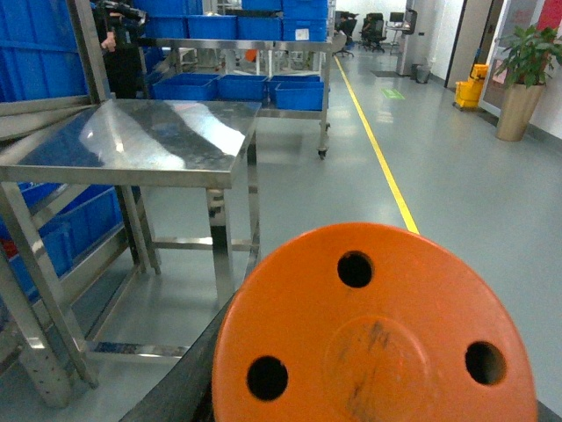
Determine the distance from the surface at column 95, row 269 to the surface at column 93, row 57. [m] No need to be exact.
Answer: approx. 0.74 meters
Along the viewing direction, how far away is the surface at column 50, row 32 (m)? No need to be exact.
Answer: approx. 1.05 meters
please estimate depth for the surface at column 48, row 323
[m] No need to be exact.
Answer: approx. 1.13 meters
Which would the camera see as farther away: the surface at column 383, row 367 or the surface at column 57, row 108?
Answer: the surface at column 57, row 108
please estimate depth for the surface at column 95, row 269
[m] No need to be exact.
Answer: approx. 1.31 meters
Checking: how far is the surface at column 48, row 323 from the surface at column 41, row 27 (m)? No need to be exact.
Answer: approx. 0.90 meters
